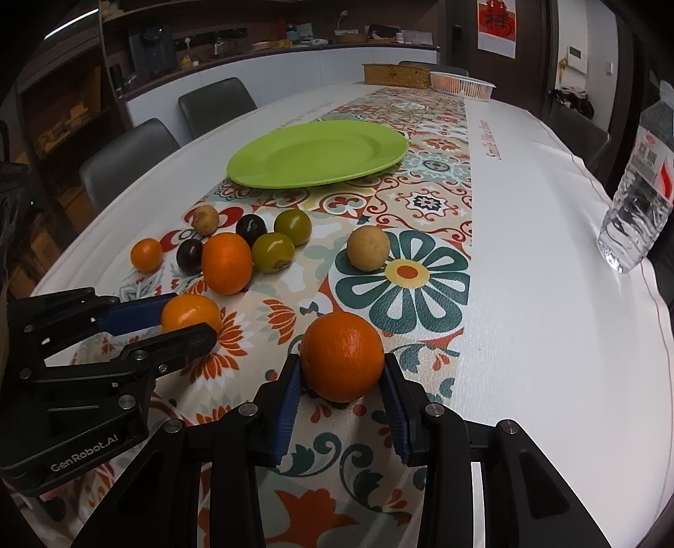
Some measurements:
the larger orange @ (342, 349) depth ... 99mm.
camera-to-wicker box @ (378, 75) distance ... 756mm.
real distance the green fruit @ (293, 223) to the larger orange @ (342, 349) ... 108mm.
width (the larger orange @ (342, 349)) ... 35mm.
nearer the camera, the green plate @ (314, 153) or the green fruit @ (293, 223) ... The green fruit.
line length the wicker box @ (378, 75) to the green plate @ (314, 153) ... 836mm.
